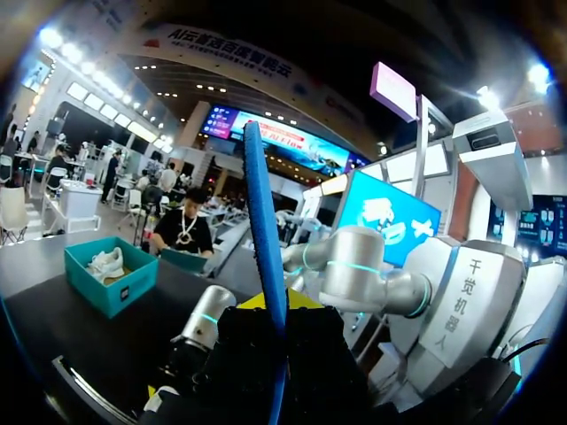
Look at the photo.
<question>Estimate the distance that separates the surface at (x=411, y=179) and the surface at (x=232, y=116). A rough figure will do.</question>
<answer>~6.7 metres</answer>
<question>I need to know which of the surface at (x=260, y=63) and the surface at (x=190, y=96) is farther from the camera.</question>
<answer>The surface at (x=190, y=96)</answer>
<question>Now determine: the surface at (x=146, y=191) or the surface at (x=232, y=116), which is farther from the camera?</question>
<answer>The surface at (x=232, y=116)</answer>
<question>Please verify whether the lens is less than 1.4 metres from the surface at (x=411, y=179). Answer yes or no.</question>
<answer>No</answer>
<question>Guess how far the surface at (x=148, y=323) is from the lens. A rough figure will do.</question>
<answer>~0.5 metres</answer>
